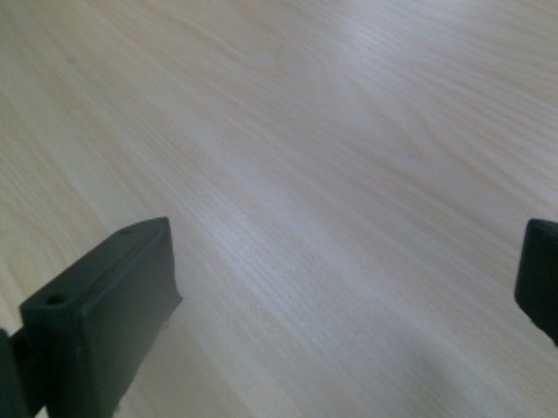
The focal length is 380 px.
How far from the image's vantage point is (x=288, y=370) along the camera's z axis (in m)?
0.137

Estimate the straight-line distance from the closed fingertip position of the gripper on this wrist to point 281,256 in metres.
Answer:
0.054

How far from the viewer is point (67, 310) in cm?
6.2

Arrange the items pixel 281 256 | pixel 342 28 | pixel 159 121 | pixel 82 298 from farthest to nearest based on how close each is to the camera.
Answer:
pixel 342 28, pixel 159 121, pixel 281 256, pixel 82 298

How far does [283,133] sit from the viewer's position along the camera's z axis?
198 millimetres

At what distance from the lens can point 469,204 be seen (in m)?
0.166

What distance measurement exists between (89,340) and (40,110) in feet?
0.664

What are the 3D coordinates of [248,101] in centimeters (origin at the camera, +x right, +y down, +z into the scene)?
(-1.6, -6.0, 21.3)

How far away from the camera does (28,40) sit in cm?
26.1

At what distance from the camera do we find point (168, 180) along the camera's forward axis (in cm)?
18.7

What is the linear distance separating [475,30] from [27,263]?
0.280 m

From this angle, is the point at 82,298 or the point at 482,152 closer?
the point at 82,298

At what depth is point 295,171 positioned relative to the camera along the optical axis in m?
0.184

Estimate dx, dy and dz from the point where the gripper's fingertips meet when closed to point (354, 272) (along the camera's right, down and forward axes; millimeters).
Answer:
(13, 20, 43)

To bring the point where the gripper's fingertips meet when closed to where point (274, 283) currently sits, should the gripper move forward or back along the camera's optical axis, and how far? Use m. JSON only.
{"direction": "forward", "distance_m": 0.044}

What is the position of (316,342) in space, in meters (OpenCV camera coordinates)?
(0.014, 0.050, 0.141)

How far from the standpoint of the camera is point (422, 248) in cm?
15.7

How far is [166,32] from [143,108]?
0.074m

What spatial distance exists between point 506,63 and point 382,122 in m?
0.094

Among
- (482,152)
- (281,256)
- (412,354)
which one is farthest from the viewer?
(482,152)

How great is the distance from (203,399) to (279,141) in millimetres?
121

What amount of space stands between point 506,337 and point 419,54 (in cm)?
17.0

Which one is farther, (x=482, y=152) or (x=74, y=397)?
(x=482, y=152)

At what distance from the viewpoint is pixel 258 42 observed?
0.798ft

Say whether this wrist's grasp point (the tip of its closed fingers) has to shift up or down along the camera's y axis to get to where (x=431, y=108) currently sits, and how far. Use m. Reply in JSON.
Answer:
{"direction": "up", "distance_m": 0.061}

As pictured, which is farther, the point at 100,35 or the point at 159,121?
the point at 100,35

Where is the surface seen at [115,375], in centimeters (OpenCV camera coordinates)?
(-2.9, 3.0, 7.1)
